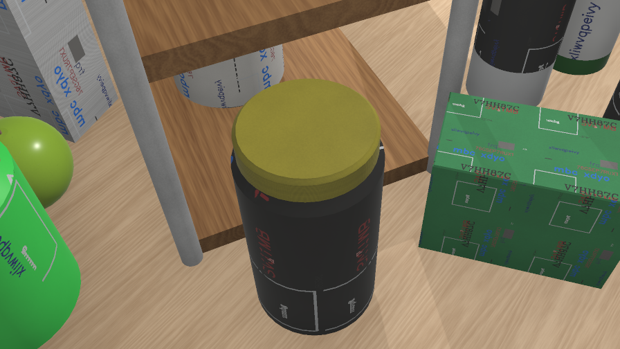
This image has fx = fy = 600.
please estimate depth for the jar at pixel (x=310, y=201)
No need to be exact.
About 25 centimetres
Which sits in front relative to the camera, the box at pixel (x=526, y=190) or pixel (x=562, y=70)?
The box at pixel (x=526, y=190)
what depth is pixel (x=606, y=76) at
No need to be exact.
About 48 centimetres
